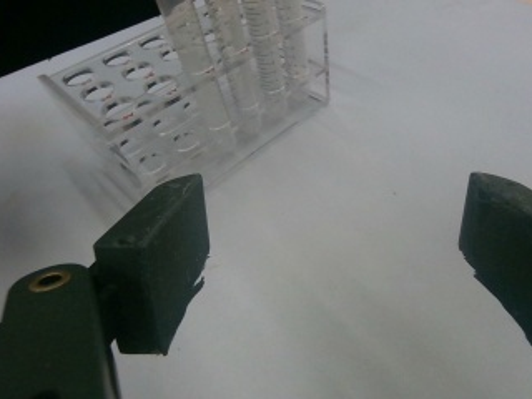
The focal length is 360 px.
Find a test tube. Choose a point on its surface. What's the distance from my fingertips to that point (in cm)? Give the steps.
Where the fingertips would meet: pixel (337, 220), depth ≈ 11.2 cm
Test tube: pixel (206, 93), depth ≈ 19.9 cm
Forward = object depth − fingertip depth = 19.9 − 11.2 = 8.7 cm
Right of the fingertips ≈ -6.5 cm
Down from the fingertips ≈ -6.5 cm
Distance = √(forward² + right² + down²) = √(8.7² + (-6.5)² + (-6.5)²) = 12.7 cm
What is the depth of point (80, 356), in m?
0.051
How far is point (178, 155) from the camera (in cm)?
20.6
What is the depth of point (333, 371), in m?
0.155
